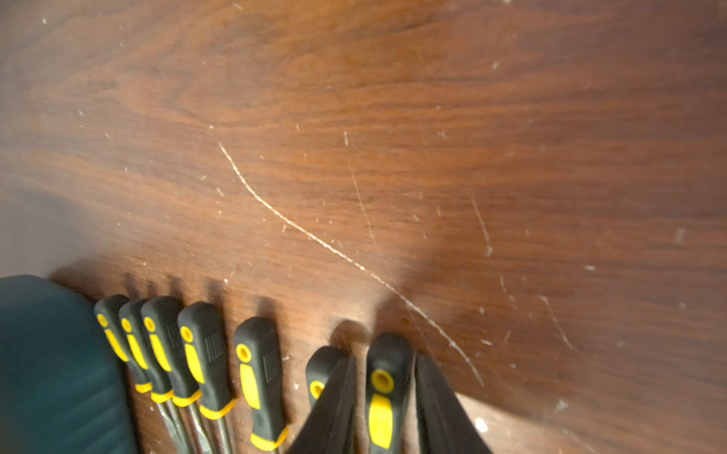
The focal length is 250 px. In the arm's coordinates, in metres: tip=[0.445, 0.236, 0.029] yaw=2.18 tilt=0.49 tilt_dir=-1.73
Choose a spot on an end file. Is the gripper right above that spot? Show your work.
End file: pixel (383, 392)
Spot straight below the gripper: (385, 376)
Offset right in the image ~ 0.000 m
Offset up in the image ~ -0.003 m
Image right, in the arm's axes = (cos(yaw), sin(yaw)) = (cos(2.18), sin(2.18)) = (-0.572, 0.820)
Image up, in the arm's axes = (-sin(yaw), cos(yaw)) = (-0.820, -0.572)
Move = offset right * image right + offset up * image up = 0.000 * (-0.572, 0.820) + (-0.003) * (-0.820, -0.572) = (0.002, 0.002) m
Goal = tip + move = (0.445, 0.236) + (0.002, 0.002) = (0.447, 0.238) m
Length of the move = sqrt(0.002**2 + 0.002**2) = 0.003 m
Lined up (within 0.02 m)? 0.003 < 0.02, so yes
